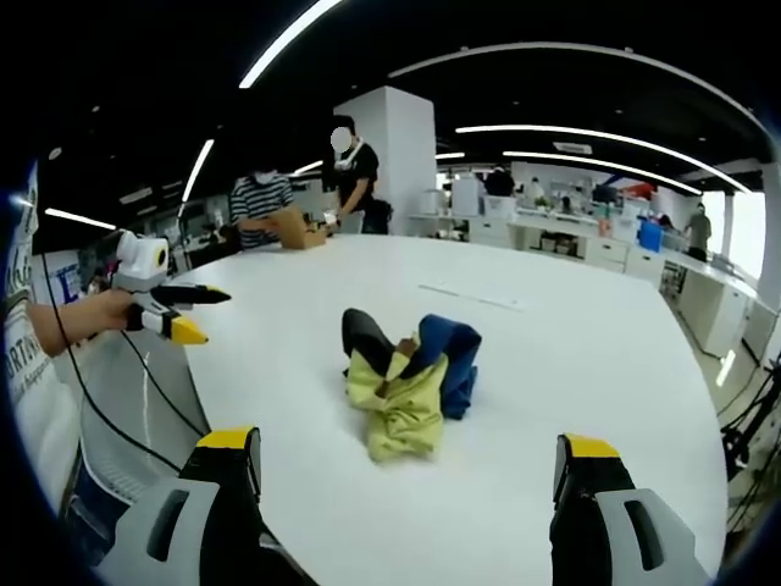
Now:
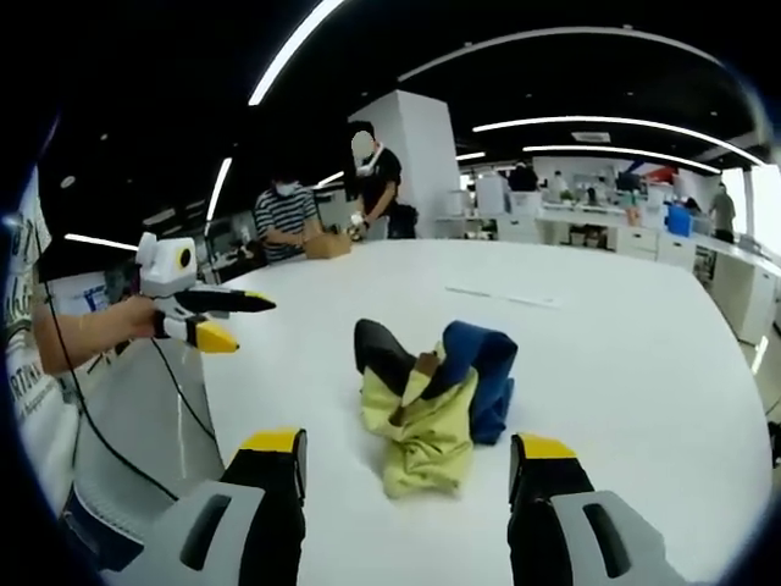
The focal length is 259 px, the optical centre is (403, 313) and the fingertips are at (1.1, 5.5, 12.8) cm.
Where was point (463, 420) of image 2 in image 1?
[435, 396]
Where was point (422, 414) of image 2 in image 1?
[401, 390]
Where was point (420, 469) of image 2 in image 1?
[400, 435]
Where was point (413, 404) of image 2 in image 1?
[394, 381]
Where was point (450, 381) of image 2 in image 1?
[425, 363]
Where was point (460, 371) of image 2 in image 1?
[433, 356]
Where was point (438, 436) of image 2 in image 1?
[415, 407]
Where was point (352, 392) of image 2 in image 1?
[334, 373]
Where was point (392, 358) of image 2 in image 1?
[376, 343]
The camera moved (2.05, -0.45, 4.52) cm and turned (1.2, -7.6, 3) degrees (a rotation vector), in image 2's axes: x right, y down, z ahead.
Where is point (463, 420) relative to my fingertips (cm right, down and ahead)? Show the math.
In image 1: (435, 396)
Lens distortion: too large to triangulate
Estimated depth ≈ 20.8 cm
Right of the camera ≈ 5.2 cm
Down from the camera ≈ 9.3 cm
Offset = (right, down, depth) - fingertips = (5.2, 9.3, 20.8) - (1.1, 5.5, 12.8) = (4.1, 3.8, 8.0) cm
If I closed now, would that point be between the fingertips? no
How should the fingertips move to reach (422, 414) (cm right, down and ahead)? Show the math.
In image 1: (401, 390)
Lens distortion: too large to triangulate
Estimated depth ≈ 22.0 cm
Right of the camera ≈ 1.7 cm
Down from the camera ≈ 9.0 cm
Offset = (right, down, depth) - fingertips = (1.7, 9.0, 22.0) - (1.1, 5.5, 12.8) = (0.6, 3.5, 9.2) cm
If I closed now, would that point be between the fingertips? no
